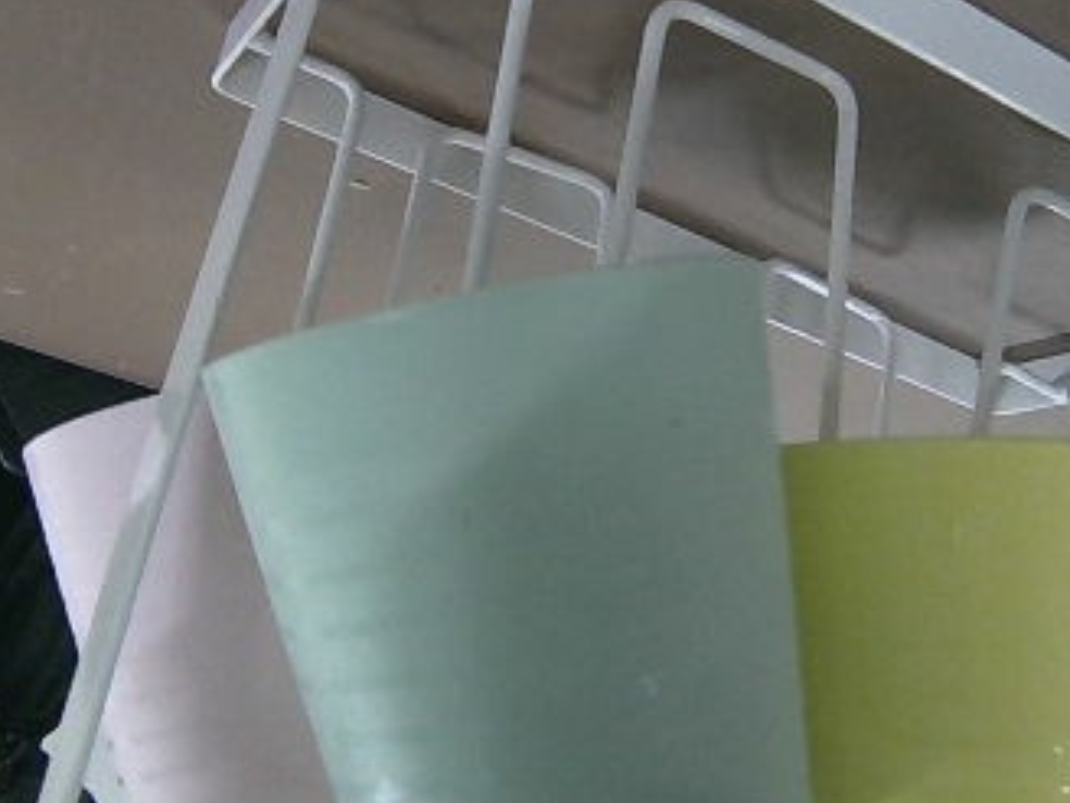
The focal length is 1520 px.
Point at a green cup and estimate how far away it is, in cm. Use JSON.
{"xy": [513, 501], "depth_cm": 17.1}
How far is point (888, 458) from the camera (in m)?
0.21
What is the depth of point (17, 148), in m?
0.41
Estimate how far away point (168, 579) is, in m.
0.25
